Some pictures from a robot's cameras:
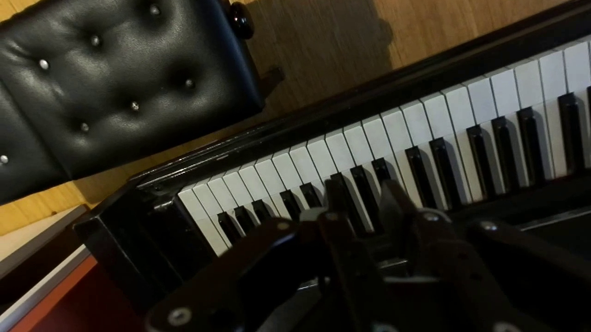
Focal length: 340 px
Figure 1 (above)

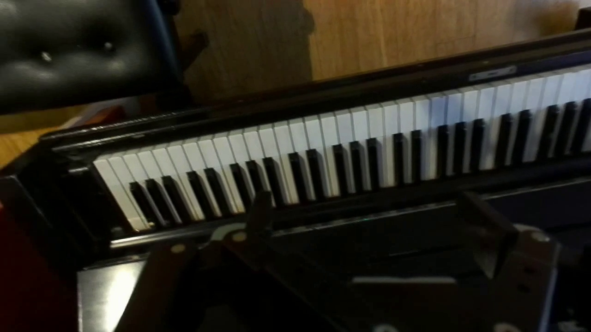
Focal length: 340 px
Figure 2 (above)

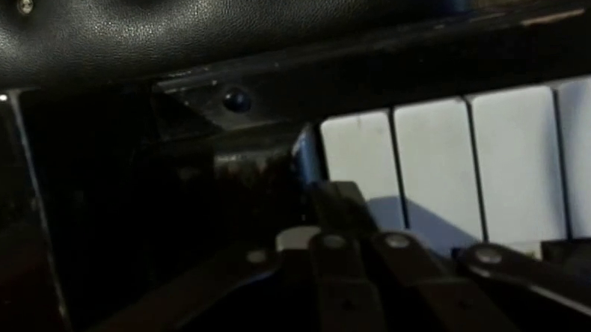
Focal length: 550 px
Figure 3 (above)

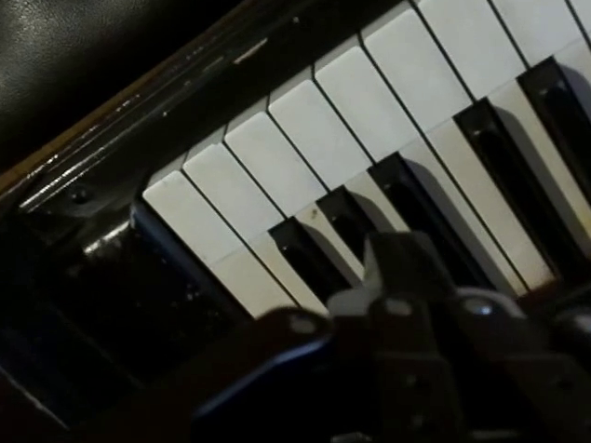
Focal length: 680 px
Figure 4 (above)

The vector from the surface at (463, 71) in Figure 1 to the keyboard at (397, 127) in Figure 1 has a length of 93 mm.
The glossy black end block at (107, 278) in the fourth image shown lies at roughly 309 mm from the camera.
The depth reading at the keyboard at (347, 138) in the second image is 521 mm.
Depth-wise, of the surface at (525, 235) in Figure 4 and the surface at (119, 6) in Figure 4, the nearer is the surface at (525, 235) in Figure 4.
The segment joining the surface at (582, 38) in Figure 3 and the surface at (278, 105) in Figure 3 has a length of 98 mm.
